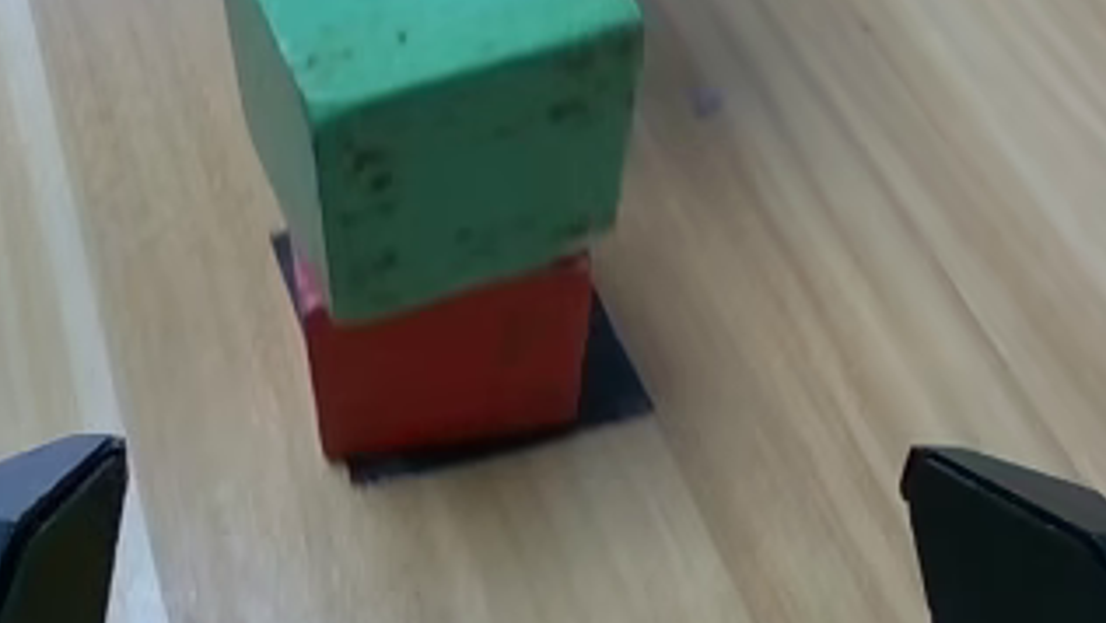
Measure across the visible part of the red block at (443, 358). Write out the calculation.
True span ~ 4.2 cm
Opposite edges: (307, 352), (584, 366)
Apparent span = sqrt((584 - 307)**2 + (366 - 352)**2) = 277 px
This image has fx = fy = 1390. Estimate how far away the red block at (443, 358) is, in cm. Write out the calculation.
Distance from the camera = focal length * true span / apparent span = 1390 * 4.2 / 277 = 21.1 cm
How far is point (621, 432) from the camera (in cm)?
21.7
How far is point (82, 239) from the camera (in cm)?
24.4
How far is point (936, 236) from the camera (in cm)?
23.5
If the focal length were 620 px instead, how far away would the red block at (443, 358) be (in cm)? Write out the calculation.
Distance from the camera = focal length * true span / apparent span = 620 * 4.2 / 277 = 9.4 cm
